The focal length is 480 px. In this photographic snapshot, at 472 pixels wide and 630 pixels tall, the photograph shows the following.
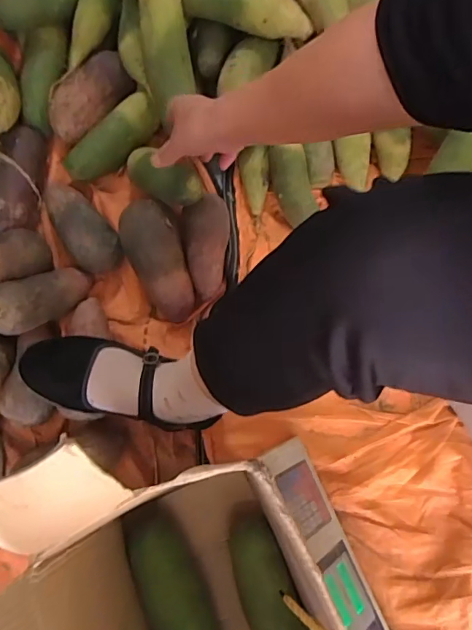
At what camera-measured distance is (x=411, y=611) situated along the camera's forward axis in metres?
0.56

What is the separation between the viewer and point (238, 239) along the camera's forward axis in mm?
688

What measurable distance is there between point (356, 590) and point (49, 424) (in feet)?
1.42

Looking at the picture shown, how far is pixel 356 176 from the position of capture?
71.8 cm

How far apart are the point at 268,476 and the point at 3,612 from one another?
0.474 feet

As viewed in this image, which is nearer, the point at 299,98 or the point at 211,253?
the point at 299,98

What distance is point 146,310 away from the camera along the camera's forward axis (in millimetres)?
663

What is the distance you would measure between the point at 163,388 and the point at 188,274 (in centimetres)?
18.5

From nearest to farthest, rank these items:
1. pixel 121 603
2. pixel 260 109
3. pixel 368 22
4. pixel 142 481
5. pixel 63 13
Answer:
pixel 368 22
pixel 121 603
pixel 260 109
pixel 142 481
pixel 63 13

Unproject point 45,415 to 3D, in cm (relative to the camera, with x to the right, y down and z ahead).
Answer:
(-23.8, 12.5, 58.7)

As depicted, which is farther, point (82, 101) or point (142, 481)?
point (82, 101)

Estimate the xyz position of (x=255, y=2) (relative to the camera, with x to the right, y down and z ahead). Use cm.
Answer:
(2.5, -40.0, 62.7)

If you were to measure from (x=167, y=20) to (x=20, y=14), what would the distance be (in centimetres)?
23.1

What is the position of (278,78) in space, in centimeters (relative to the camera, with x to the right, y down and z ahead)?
(3.4, -18.8, 38.8)

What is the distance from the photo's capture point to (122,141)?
27.16 inches

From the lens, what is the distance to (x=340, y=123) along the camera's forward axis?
373 millimetres

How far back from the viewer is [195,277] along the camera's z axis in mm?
639

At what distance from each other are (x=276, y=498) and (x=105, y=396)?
1.003 feet

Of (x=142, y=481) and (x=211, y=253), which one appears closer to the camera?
(x=142, y=481)

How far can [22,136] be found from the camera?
669 mm

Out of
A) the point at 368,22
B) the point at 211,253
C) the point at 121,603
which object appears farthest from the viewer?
the point at 211,253

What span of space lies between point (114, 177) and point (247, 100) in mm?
356

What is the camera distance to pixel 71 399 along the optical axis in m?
0.53
